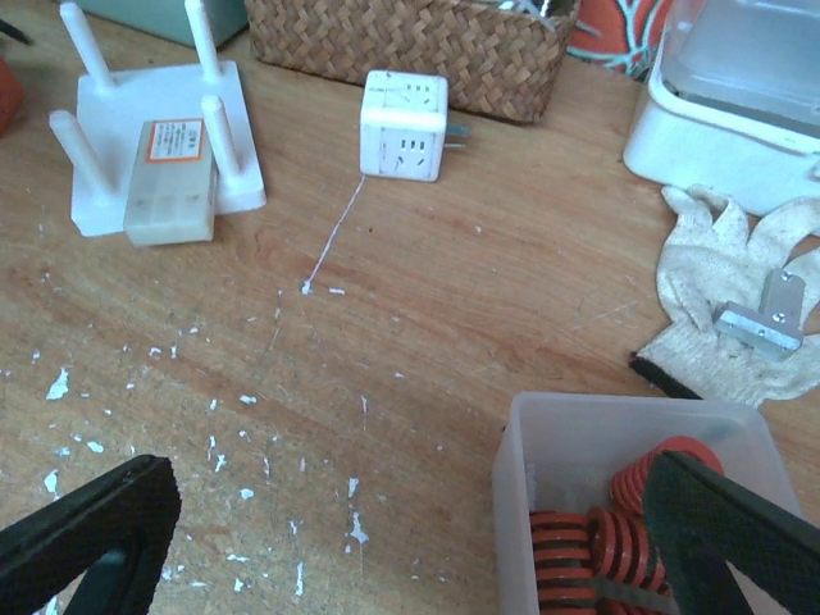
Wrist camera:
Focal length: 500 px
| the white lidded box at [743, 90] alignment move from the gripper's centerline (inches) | right 8.3; up 2.1 |
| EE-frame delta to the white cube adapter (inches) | left 0.3; up 1.3; forward 10.8 |
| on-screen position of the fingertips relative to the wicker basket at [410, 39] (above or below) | below |
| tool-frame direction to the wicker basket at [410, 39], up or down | up |
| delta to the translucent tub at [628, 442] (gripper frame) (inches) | right 4.0; down 3.5; forward 4.3 |
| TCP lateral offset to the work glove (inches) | right 8.5 |
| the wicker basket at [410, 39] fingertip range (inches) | 14.3 |
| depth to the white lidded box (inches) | 12.4 |
